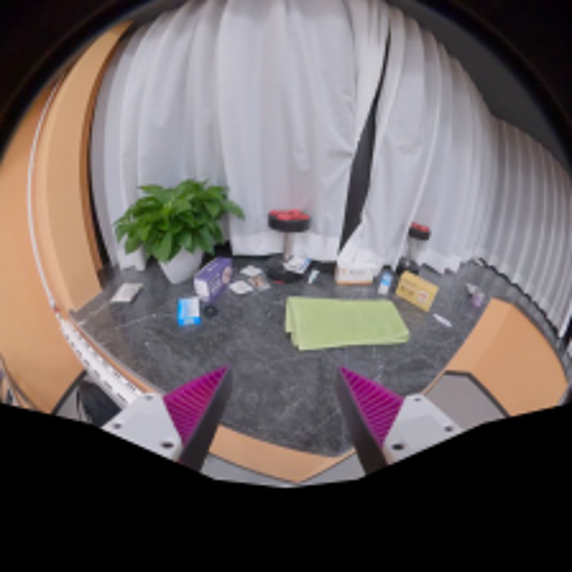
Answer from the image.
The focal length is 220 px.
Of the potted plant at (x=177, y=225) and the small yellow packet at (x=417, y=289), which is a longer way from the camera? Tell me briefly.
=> I think the small yellow packet.
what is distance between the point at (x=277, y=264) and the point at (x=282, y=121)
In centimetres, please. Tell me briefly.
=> The distance is about 56.7cm.
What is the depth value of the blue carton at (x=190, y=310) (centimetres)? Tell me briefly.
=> Somewhere near 67.5cm.
